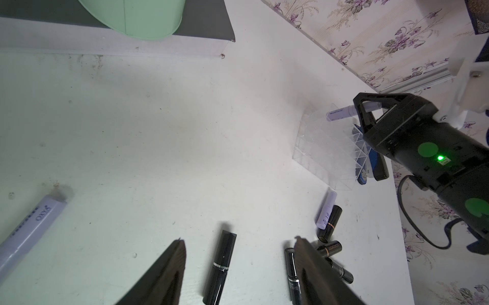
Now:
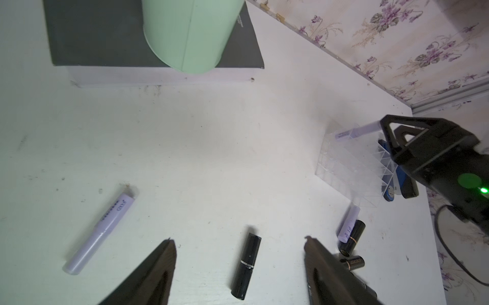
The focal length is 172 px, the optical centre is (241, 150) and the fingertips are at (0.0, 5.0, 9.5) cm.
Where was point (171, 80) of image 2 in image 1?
[116, 49]
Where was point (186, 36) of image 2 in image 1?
out of view
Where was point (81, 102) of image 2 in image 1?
out of view
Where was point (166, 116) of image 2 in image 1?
[112, 95]
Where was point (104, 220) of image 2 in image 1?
[14, 235]
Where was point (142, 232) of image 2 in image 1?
[80, 244]
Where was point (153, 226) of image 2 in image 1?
[97, 235]
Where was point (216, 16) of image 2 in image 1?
out of view
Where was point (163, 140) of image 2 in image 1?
[108, 126]
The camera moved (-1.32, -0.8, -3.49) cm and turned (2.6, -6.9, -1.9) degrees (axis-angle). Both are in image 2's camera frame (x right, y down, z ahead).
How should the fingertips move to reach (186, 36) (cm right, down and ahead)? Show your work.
Same point in image 1: out of view, so can't triangulate
Depth ≈ 18.2 cm
Right of the camera ≈ -5.8 cm
Down from the camera ≈ -11.3 cm
Offset = (right, down, depth) - fingertips = (-5.8, -11.3, 18.2) - (0.0, 5.0, 9.5) = (-5.8, -16.3, 8.7) cm
Between the fingers? no
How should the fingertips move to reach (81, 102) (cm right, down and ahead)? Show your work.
Same point in image 1: out of view, so can't triangulate
Depth ≈ 21.1 cm
Right of the camera ≈ -19.7 cm
Down from the camera ≈ -5.6 cm
Offset = (right, down, depth) - fingertips = (-19.7, -5.6, 21.1) - (0.0, 5.0, 9.5) = (-19.7, -10.6, 11.6) cm
Between the fingers? no
